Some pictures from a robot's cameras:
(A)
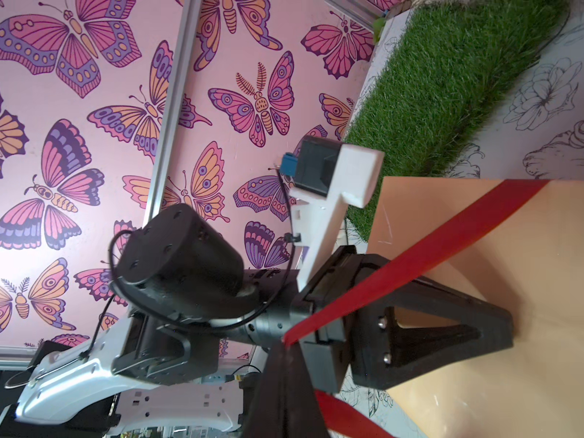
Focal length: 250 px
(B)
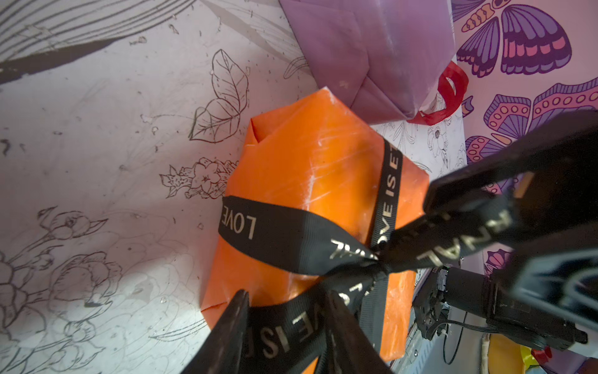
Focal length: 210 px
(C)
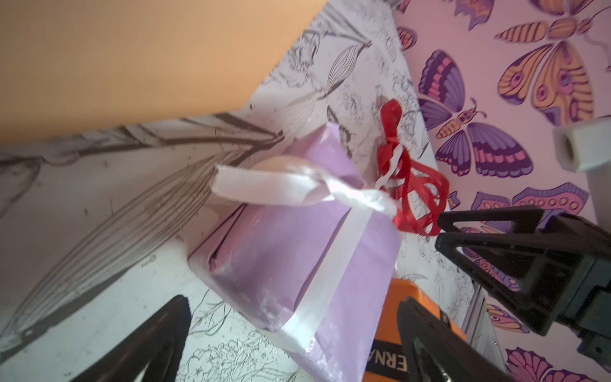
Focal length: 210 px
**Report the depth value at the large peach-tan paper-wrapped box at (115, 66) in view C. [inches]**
3.8

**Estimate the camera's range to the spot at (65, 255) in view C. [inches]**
4.9

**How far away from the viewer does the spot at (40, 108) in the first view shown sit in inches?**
18.9

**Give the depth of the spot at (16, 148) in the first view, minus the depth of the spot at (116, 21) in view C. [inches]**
16.3

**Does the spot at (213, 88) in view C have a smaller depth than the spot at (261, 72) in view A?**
Yes.

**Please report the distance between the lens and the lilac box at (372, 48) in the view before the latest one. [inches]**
6.0

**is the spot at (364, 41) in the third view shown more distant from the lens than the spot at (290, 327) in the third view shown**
Yes.

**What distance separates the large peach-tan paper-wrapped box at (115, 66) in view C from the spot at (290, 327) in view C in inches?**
5.9

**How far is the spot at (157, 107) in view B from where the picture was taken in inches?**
5.1

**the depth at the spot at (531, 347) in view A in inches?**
5.1

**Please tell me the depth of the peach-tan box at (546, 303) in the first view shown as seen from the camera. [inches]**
5.0

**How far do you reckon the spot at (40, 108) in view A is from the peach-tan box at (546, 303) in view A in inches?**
30.5

